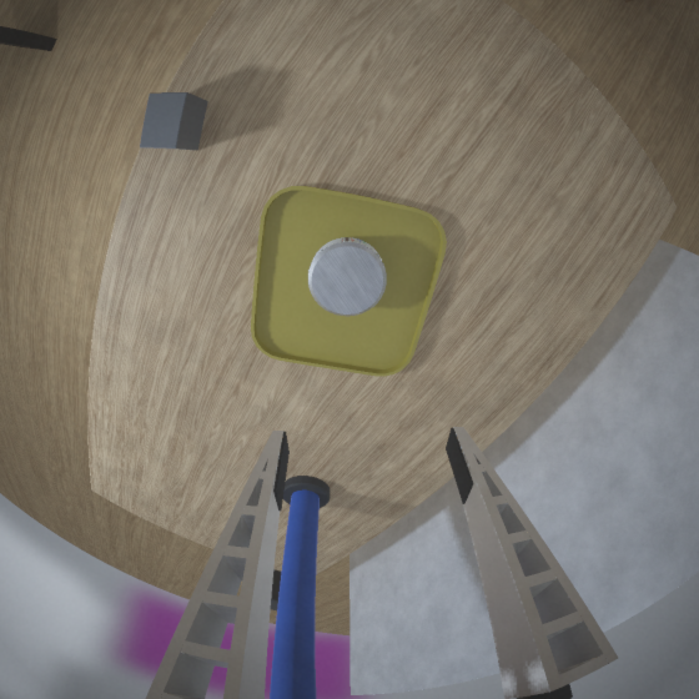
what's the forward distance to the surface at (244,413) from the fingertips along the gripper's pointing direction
0.283 metres
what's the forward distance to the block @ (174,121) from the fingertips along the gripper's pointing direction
0.229 metres
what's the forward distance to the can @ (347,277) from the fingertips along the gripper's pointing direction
0.243 metres
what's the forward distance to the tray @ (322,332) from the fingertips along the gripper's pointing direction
0.278 metres
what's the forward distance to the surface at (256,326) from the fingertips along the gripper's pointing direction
0.280 metres
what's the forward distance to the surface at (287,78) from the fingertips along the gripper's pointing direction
0.284 metres
